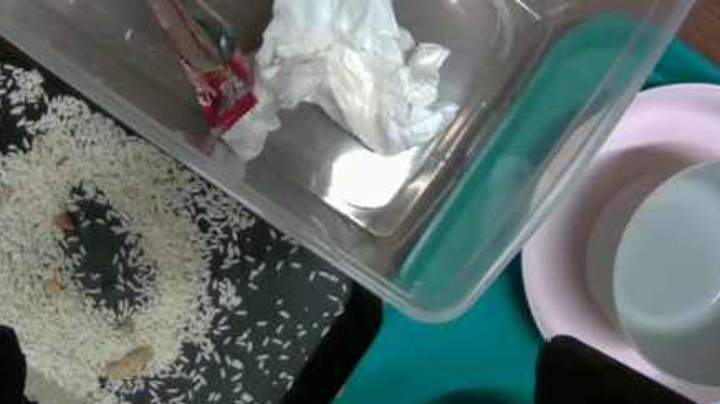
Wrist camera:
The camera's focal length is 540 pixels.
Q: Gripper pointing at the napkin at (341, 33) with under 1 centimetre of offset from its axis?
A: No.
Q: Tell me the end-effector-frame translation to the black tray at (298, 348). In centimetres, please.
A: 0.9 to the right, then 16.7 down, then 17.0 forward
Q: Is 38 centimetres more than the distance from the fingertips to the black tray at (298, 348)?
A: Yes.
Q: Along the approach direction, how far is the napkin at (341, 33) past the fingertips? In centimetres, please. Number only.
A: 19.1
